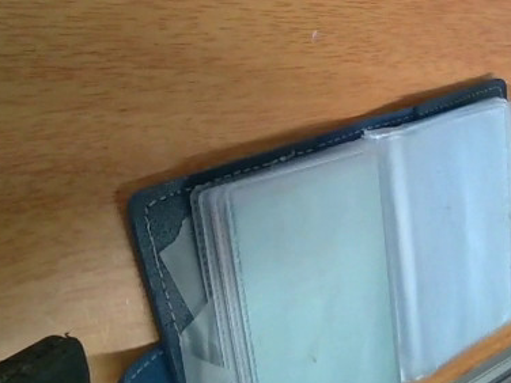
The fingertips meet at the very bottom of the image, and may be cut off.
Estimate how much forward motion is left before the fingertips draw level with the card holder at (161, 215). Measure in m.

0.043

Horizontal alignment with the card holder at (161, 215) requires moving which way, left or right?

left

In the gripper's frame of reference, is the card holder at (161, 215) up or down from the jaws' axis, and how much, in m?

up by 0.007

